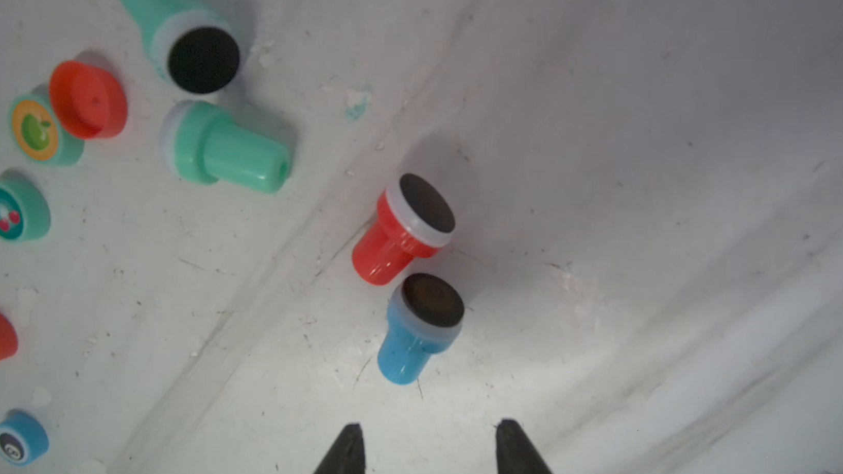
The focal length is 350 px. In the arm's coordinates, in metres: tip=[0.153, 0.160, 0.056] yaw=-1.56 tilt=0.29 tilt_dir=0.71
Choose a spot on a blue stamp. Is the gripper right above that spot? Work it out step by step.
Blue stamp: at (418, 328)
Spot straight below the gripper: (452, 349)
Offset right in the picture: about -0.008 m
Offset up in the picture: about 0.021 m
Picture right, in the arm's axes = (cos(yaw), sin(yaw)) = (cos(-1.56), sin(-1.56)) = (0.011, -1.000)
Picture up, in the arm's axes = (-sin(yaw), cos(yaw)) = (1.000, 0.011)
Move = offset right * picture right + offset up * picture up = -0.008 * (0.011, -1.000) + 0.021 * (1.000, 0.011) = (0.021, 0.008) m
New position = tip + move = (0.153, 0.160) + (0.021, 0.008) = (0.174, 0.168) m
Distance to move = sqrt(0.021^2 + 0.008^2) = 0.022 m
Lined up (within 0.02 m)? 0.022 >= 0.02, so no
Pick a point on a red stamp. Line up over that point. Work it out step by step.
Red stamp: at (405, 230)
Spot straight below the gripper: (452, 349)
Offset right in the picture: about -0.011 m
Offset up in the picture: about 0.051 m
Picture right, in the arm's axes = (cos(yaw), sin(yaw)) = (cos(-1.56), sin(-1.56)) = (0.011, -1.000)
Picture up, in the arm's axes = (-sin(yaw), cos(yaw)) = (1.000, 0.011)
Move = offset right * picture right + offset up * picture up = -0.011 * (0.011, -1.000) + 0.051 * (1.000, 0.011) = (0.051, 0.012) m
New position = tip + move = (0.153, 0.160) + (0.051, 0.012) = (0.204, 0.172) m
Distance to move = sqrt(0.051^2 + 0.012^2) = 0.052 m
Lined up before moving (within 0.02 m)? 0.052 >= 0.02, so no
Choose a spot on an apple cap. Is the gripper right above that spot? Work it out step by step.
Apple cap: at (39, 129)
Spot straight below the gripper: (452, 349)
Offset right in the picture: about -0.166 m
Offset up in the picture: about 0.080 m
Picture right, in the arm's axes = (cos(yaw), sin(yaw)) = (cos(-1.56), sin(-1.56)) = (0.011, -1.000)
Picture up, in the arm's axes = (-sin(yaw), cos(yaw)) = (1.000, 0.011)
Move = offset right * picture right + offset up * picture up = -0.166 * (0.011, -1.000) + 0.080 * (1.000, 0.011) = (0.078, 0.167) m
New position = tip + move = (0.153, 0.160) + (0.078, 0.167) = (0.231, 0.327) m
Distance to move = sqrt(0.078^2 + 0.167^2) = 0.184 m
Lined up (within 0.02 m)? 0.184 >= 0.02, so no
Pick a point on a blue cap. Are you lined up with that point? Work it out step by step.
Blue cap: at (20, 436)
Spot straight below the gripper: (452, 349)
Offset right in the picture: about -0.232 m
Offset up in the picture: about -0.068 m
Picture right, in the arm's axes = (cos(yaw), sin(yaw)) = (cos(-1.56), sin(-1.56)) = (0.011, -1.000)
Picture up, in the arm's axes = (-sin(yaw), cos(yaw)) = (1.000, 0.011)
Move = offset right * picture right + offset up * picture up = -0.232 * (0.011, -1.000) + (-0.068) * (1.000, 0.011) = (-0.071, 0.231) m
New position = tip + move = (0.153, 0.160) + (-0.071, 0.231) = (0.082, 0.391) m
Distance to move = sqrt((-0.071)^2 + 0.231^2) = 0.242 m
Lined up (within 0.02 m)? 0.242 >= 0.02, so no
